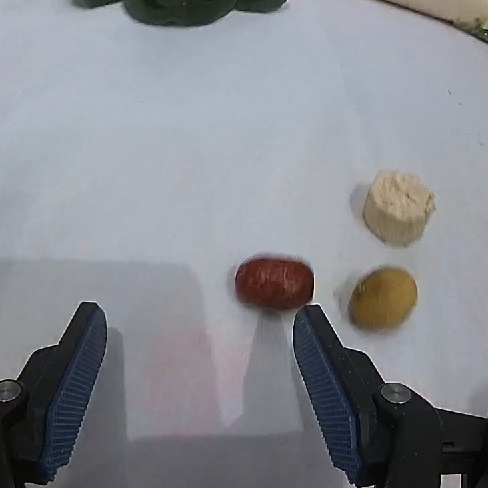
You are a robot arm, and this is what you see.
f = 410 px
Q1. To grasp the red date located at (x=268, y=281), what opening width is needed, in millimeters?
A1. Close to 18 millimeters.

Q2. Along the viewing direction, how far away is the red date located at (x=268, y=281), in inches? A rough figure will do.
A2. It's 5 inches away.

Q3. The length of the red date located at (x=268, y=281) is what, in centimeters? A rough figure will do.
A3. I'd guess 3 centimeters.

